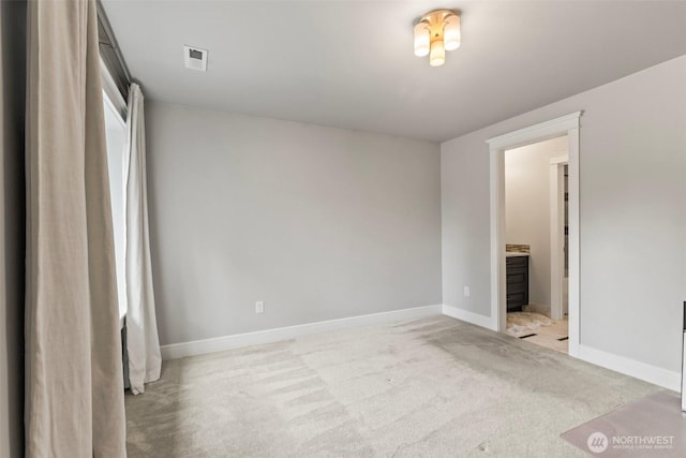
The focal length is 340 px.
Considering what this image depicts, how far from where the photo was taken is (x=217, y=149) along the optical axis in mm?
3236

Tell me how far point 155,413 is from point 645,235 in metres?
3.66

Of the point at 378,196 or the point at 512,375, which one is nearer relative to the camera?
the point at 512,375

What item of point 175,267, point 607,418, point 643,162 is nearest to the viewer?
point 607,418

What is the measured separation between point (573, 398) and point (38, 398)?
2801mm

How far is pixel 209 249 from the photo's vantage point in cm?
321

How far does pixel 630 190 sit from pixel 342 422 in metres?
2.73

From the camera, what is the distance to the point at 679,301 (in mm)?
2381

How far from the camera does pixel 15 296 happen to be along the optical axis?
28.0 inches

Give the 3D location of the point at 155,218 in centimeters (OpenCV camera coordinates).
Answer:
(-168, -10, 303)

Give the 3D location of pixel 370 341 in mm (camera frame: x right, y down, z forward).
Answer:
(276, 1137, 3416)

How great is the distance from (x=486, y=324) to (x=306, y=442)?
2.72 metres

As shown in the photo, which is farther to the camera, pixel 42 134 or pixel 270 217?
pixel 270 217

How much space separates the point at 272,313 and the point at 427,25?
2.82 metres

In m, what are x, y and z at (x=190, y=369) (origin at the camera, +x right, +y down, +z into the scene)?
(-1.27, 1.17, 2.81)

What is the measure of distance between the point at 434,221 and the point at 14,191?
4.22m

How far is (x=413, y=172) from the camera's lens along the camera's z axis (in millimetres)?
4316

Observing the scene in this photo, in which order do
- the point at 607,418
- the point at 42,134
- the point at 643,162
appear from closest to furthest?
the point at 42,134 → the point at 607,418 → the point at 643,162

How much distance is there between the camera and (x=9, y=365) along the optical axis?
67 centimetres

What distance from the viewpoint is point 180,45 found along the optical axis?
6.91ft

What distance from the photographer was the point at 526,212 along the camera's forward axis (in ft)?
16.0

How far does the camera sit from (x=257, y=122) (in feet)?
11.2

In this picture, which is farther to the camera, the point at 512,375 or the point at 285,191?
the point at 285,191
